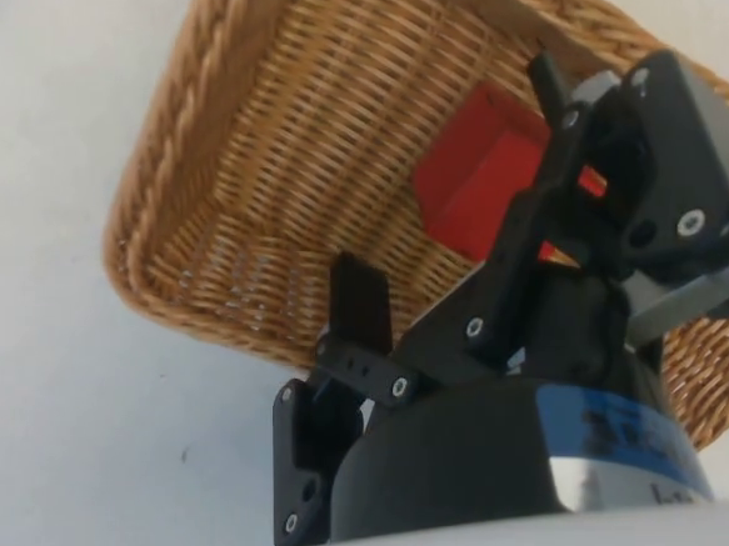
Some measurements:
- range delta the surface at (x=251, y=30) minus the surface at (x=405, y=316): -4.3 in
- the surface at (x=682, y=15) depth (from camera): 12.0 in
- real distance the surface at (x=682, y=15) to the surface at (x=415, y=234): 5.6 in
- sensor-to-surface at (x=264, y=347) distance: 13.0 in
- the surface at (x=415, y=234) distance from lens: 14.1 in
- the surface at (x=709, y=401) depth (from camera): 14.6 in
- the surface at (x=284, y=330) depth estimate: 13.2 in
